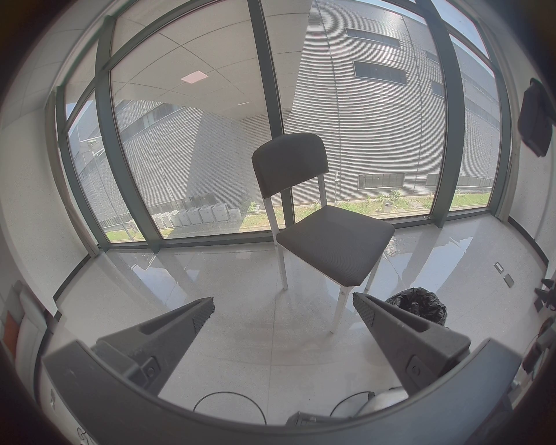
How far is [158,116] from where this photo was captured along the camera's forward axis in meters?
0.776

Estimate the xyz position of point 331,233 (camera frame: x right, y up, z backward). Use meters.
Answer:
(0.203, -0.042, -0.553)

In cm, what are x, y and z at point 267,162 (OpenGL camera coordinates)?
(-3.7, 20.6, -49.6)

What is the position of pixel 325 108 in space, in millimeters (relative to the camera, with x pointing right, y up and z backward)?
(298, 724, -793)

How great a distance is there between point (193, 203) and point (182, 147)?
1.473 ft

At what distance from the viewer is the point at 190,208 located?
117.5 cm

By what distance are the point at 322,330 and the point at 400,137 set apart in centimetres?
135.0

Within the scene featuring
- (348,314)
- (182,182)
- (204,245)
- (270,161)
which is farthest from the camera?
(204,245)

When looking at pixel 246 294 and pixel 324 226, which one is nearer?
pixel 324 226

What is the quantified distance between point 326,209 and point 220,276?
0.836m

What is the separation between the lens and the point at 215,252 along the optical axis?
4.024ft

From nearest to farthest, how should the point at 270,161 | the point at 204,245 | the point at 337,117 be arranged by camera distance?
the point at 270,161, the point at 337,117, the point at 204,245

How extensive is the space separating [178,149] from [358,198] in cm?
141.4

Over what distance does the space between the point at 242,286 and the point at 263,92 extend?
3.797 feet

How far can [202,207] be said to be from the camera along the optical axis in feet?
3.827

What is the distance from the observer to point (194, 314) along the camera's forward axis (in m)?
0.072

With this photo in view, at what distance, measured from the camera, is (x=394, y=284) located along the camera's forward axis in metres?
0.728

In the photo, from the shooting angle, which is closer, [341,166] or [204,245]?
[341,166]

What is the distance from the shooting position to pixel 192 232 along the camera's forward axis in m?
1.317

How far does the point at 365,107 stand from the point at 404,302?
1.120 m

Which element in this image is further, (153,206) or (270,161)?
(153,206)

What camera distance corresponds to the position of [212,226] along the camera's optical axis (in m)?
1.266

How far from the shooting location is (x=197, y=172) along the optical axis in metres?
1.008
